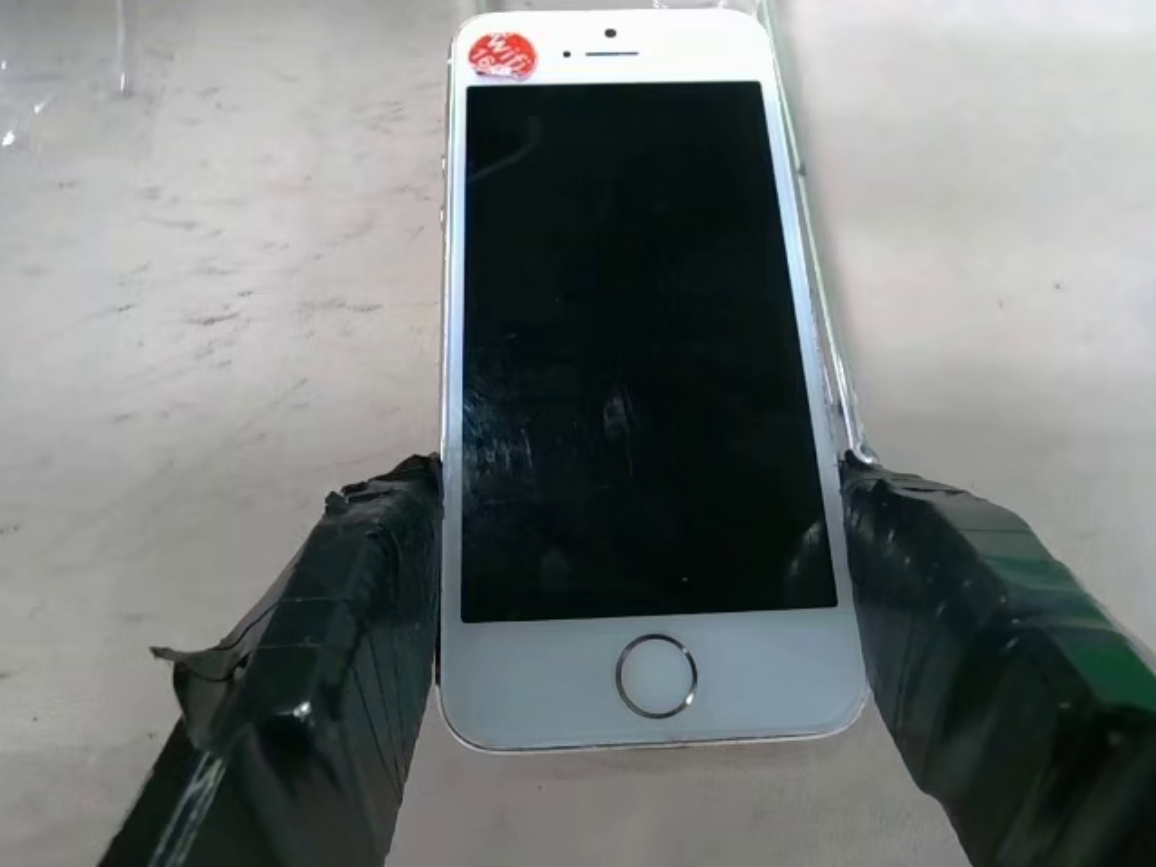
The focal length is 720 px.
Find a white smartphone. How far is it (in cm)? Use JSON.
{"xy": [647, 587], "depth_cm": 9.7}
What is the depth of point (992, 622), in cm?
6.2
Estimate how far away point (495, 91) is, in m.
0.121
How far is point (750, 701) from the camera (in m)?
0.091
